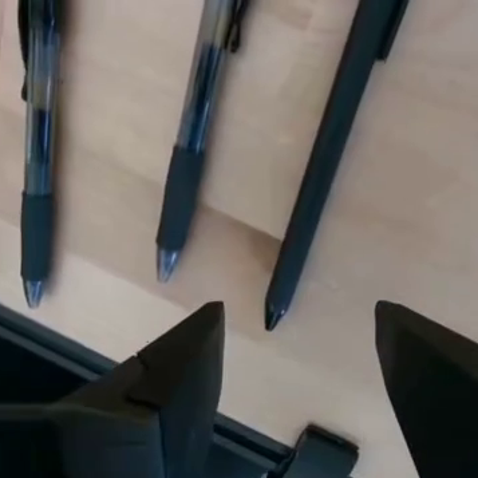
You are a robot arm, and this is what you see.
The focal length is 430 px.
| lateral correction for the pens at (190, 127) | Left |
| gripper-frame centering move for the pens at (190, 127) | 3.4 cm to the left, 4.0 cm up |
